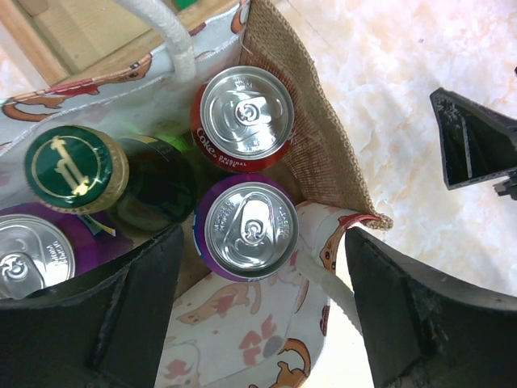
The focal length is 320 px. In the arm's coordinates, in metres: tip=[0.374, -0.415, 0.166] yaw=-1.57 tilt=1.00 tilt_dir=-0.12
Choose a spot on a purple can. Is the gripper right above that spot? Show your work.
Purple can: pixel (245, 228)
Where the gripper would land: (256, 234)
Gap right in the picture ≈ -0.006 m
Gap up in the picture ≈ 0.003 m
Picture right, in the arm's axes = (cos(yaw), sin(yaw)) = (cos(-1.57), sin(-1.57)) = (0.001, -1.000)
Picture up, in the arm's axes = (-sin(yaw), cos(yaw)) = (1.000, 0.001)
Move = gap right × picture right + gap up × picture up = -0.006 × (0.001, -1.000) + 0.003 × (1.000, 0.001) = (0.003, 0.006) m
New position = tip + move = (0.374, -0.415) + (0.003, 0.006) = (0.377, -0.409) m
Distance to move = √(0.003² + 0.006²) = 0.007 m
Lined up (within 0.02 m)? 0.007 < 0.02, so yes
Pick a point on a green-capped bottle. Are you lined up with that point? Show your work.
Green-capped bottle: pixel (81, 171)
Where the gripper would land: (256, 234)
Gap right in the picture ≈ -0.064 m
Gap up in the picture ≈ 0.019 m
Picture right, in the arm's axes = (cos(yaw), sin(yaw)) = (cos(-1.57), sin(-1.57)) = (0.001, -1.000)
Picture up, in the arm's axes = (-sin(yaw), cos(yaw)) = (1.000, 0.001)
Move = gap right × picture right + gap up × picture up = -0.064 × (0.001, -1.000) + 0.019 × (1.000, 0.001) = (0.019, 0.064) m
New position = tip + move = (0.374, -0.415) + (0.019, 0.064) = (0.393, -0.351) m
Distance to move = √(0.019² + 0.064²) = 0.067 m
Lined up (within 0.02 m)? 0.067 ≥ 0.02, so no
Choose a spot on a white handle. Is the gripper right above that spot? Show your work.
White handle: pixel (151, 11)
Where the gripper would land: (256, 234)
Gap right in the picture ≈ -0.046 m
Gap up in the picture ≈ 0.074 m
Picture right, in the arm's axes = (cos(yaw), sin(yaw)) = (cos(-1.57), sin(-1.57)) = (0.001, -1.000)
Picture up, in the arm's axes = (-sin(yaw), cos(yaw)) = (1.000, 0.001)
Move = gap right × picture right + gap up × picture up = -0.046 × (0.001, -1.000) + 0.074 × (1.000, 0.001) = (0.074, 0.046) m
New position = tip + move = (0.374, -0.415) + (0.074, 0.046) = (0.448, -0.369) m
Distance to move = √(0.074² + 0.046²) = 0.087 m
Lined up (within 0.02 m)? 0.087 ≥ 0.02, so no
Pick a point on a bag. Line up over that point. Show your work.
Bag: pixel (144, 99)
Where the gripper would land: (256, 234)
Gap right in the picture ≈ -0.063 m
Gap up in the picture ≈ 0.074 m
Picture right, in the arm's axes = (cos(yaw), sin(yaw)) = (cos(-1.57), sin(-1.57)) = (0.001, -1.000)
Picture up, in the arm's axes = (-sin(yaw), cos(yaw)) = (1.000, 0.001)
Move = gap right × picture right + gap up × picture up = -0.063 × (0.001, -1.000) + 0.074 × (1.000, 0.001) = (0.074, 0.063) m
New position = tip + move = (0.374, -0.415) + (0.074, 0.063) = (0.448, -0.352) m
Distance to move = √(0.074² + 0.063²) = 0.097 m
Lined up to begin with (within 0.02 m)? 0.097 ≥ 0.02, so no
